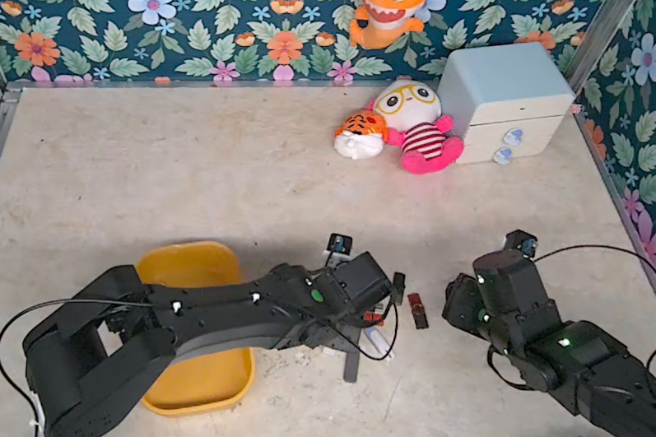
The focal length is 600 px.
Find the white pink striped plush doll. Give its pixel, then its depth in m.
(408, 112), 1.093 m
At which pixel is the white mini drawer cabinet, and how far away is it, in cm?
(508, 102), 101.5 cm
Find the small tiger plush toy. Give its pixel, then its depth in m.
(362, 133), 1.073 m
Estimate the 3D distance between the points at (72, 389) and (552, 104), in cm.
88.8
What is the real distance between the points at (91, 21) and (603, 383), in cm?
97.5
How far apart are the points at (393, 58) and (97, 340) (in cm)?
88.8
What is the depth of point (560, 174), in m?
1.097
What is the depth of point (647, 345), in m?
0.588
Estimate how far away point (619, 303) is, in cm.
94.4
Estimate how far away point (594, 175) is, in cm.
110.1
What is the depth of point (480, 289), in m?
0.690
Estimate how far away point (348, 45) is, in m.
1.197
